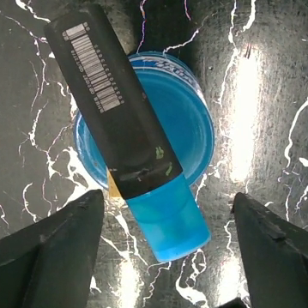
distance from camera to the blue cap at x=170, y=219 ... 141 mm
distance from the tape roll at x=185, y=102 to the blue cap at x=170, y=219 ... 52 mm
sensor-to-surface at x=49, y=172 distance ... 245 mm
shallower of the surface at x=138, y=45 and the tape roll at x=185, y=102 ... the tape roll at x=185, y=102
which nearer the surface at x=46, y=56 or the surface at x=172, y=102 ... the surface at x=172, y=102
range to the surface at x=161, y=81 ... 144 mm
